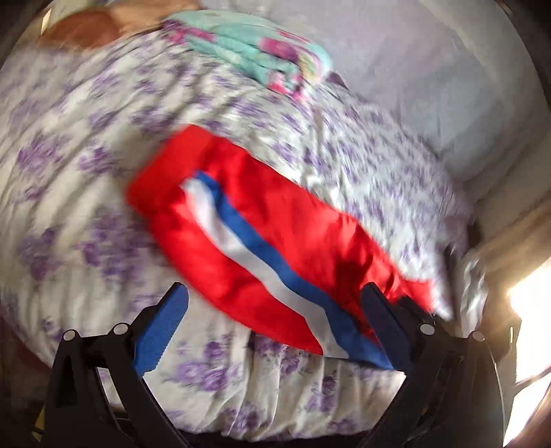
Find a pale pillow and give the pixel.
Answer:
(448,86)

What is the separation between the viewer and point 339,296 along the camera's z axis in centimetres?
21.8

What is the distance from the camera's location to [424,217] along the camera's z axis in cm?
55.0

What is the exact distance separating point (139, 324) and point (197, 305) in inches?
2.92

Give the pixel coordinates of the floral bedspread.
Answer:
(86,155)

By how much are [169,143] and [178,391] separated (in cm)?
18.6

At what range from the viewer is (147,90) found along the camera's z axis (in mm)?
223

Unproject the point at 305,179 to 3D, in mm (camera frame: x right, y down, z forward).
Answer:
(47, -71, 306)

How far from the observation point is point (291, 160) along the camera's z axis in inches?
11.86

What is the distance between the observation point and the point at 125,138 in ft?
0.569

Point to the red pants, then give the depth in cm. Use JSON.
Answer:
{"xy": [276, 221], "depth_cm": 19.4}

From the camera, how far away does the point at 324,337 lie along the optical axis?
183mm

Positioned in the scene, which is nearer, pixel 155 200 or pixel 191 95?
pixel 155 200

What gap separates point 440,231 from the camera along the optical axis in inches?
24.11

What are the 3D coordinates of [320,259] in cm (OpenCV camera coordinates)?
(5.0, 3.5, 22.7)

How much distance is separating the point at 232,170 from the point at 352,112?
65.9 centimetres

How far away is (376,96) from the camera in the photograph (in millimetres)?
661

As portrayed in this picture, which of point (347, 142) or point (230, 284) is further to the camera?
point (347, 142)

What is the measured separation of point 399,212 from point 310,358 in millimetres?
411

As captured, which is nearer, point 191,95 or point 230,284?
point 230,284
